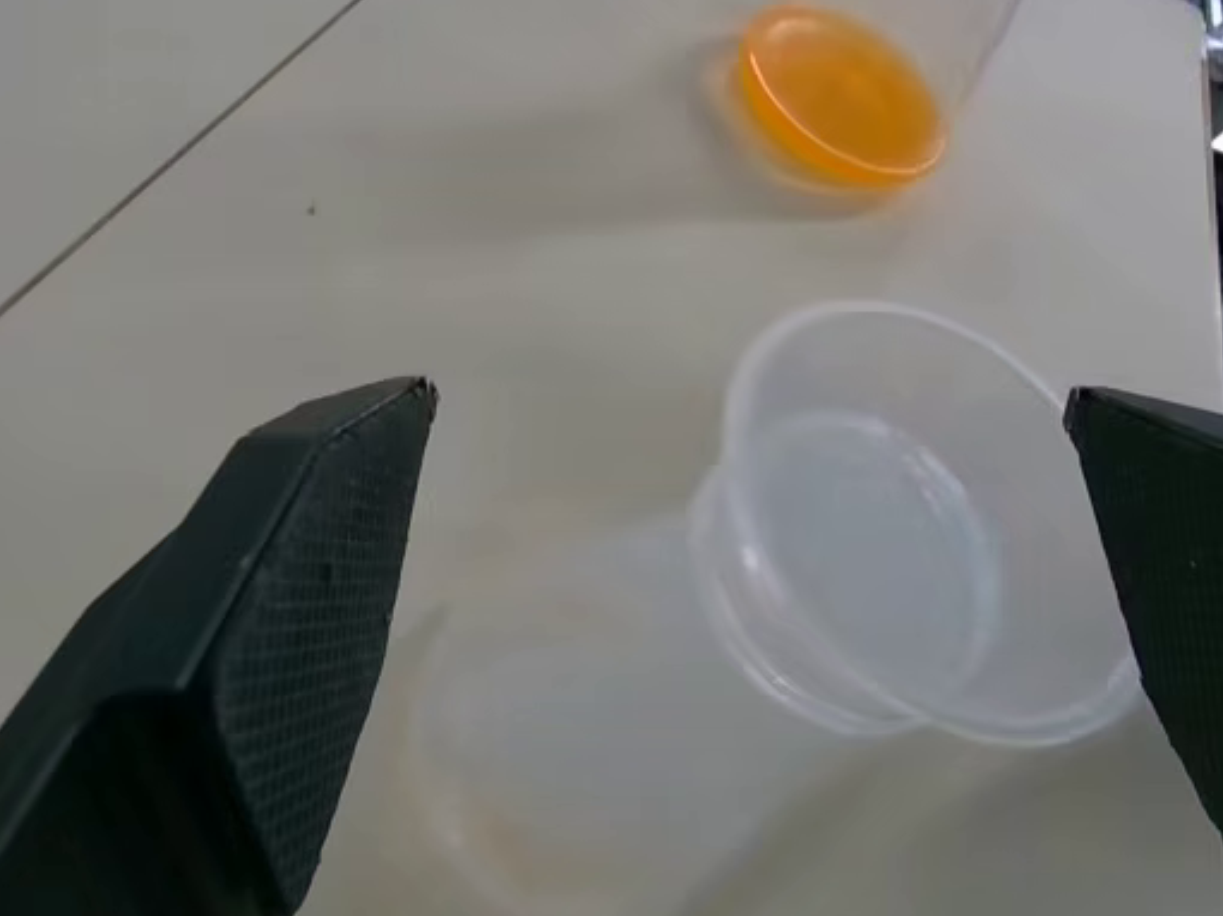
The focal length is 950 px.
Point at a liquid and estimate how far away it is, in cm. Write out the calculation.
Position in the image: (838, 97)
Edge pixels: (752, 26), (925, 174)
Span in the image = sqrt((925 - 752)^2 + (174 - 26)^2) = 228 px
Actual span: about 9.3 cm
Distance from the camera = focal length * actual span / span in the image = 950 * 9.3 / 228 = 38.8 cm
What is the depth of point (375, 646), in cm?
8.5
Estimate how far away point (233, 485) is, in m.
0.069
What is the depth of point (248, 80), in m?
0.280
